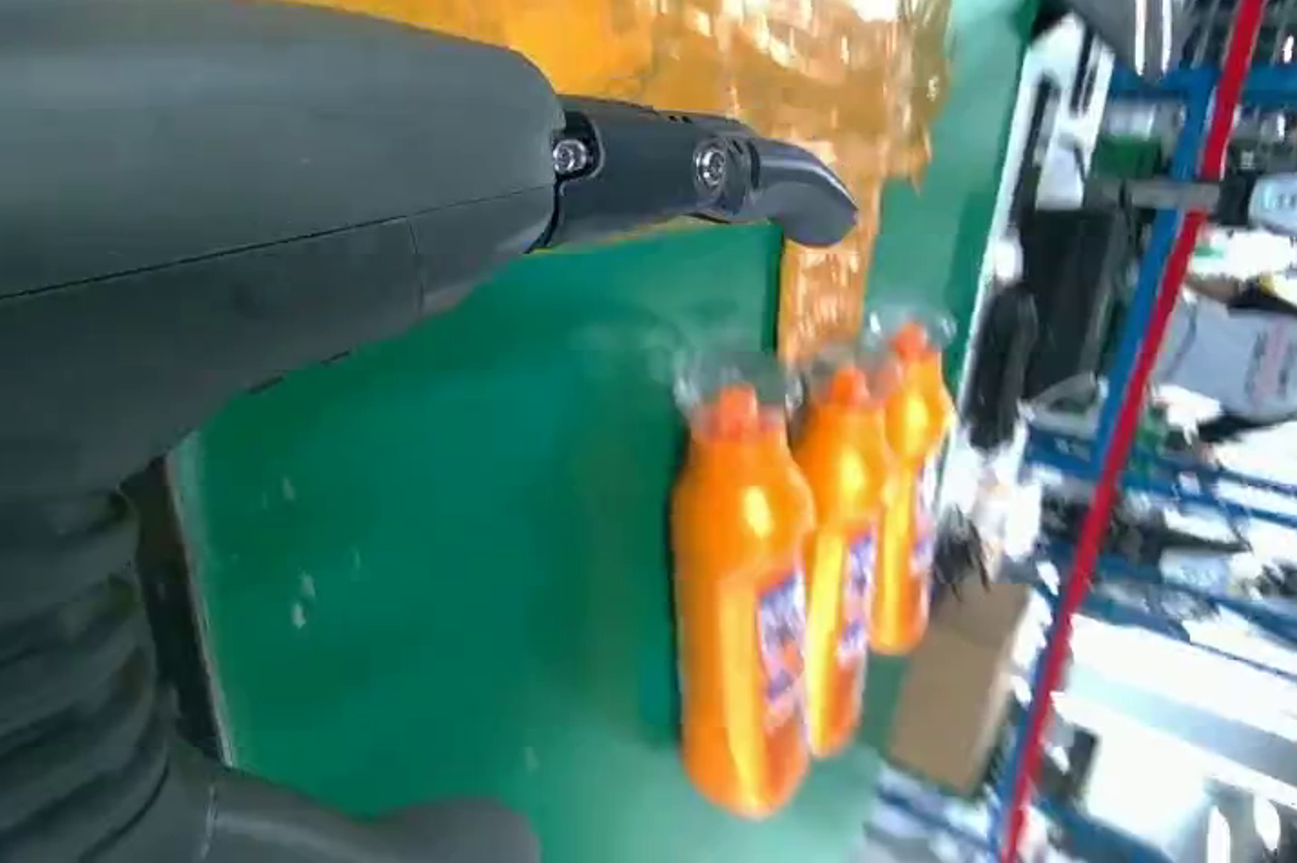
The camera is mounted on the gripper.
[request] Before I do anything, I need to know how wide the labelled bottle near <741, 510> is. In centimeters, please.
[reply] 6.9cm.
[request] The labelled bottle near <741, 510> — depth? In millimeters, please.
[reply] 381mm.
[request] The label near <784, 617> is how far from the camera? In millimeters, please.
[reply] 417mm.
